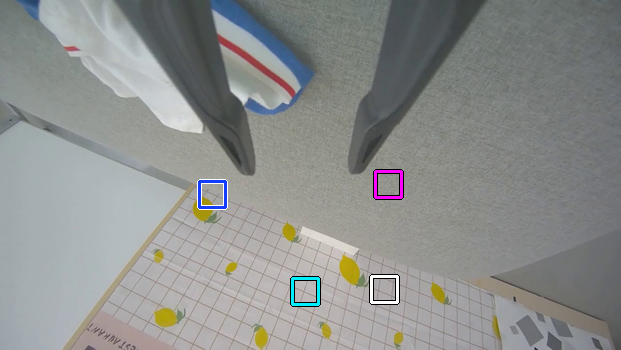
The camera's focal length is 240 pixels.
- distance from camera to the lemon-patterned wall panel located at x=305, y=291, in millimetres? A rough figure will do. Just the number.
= 785
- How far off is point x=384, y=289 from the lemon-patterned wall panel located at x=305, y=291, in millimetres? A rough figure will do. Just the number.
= 282
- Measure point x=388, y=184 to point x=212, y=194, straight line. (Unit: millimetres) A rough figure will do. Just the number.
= 829
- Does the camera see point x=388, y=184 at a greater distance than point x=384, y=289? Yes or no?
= No
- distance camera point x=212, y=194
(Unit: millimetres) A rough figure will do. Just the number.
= 927
